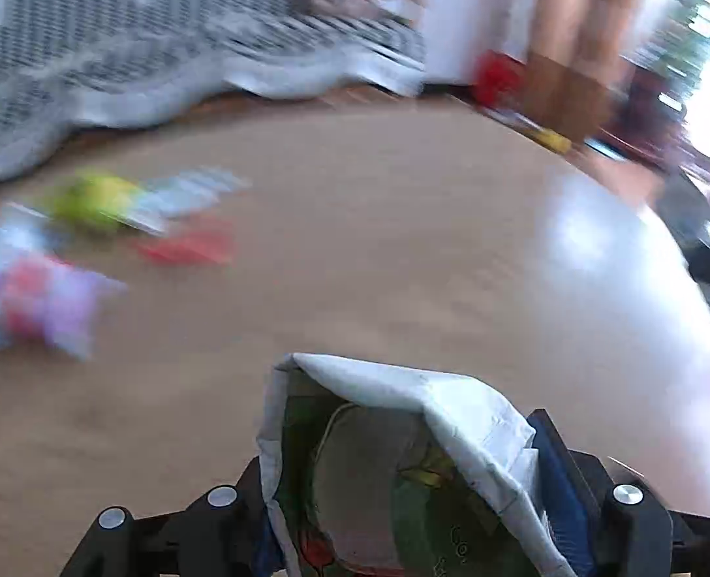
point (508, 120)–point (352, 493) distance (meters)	2.290
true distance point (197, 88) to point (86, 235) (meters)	0.797
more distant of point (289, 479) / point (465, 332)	point (465, 332)
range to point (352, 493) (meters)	0.076
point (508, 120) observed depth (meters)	1.972
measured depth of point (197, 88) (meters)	0.906
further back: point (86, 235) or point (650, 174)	point (650, 174)
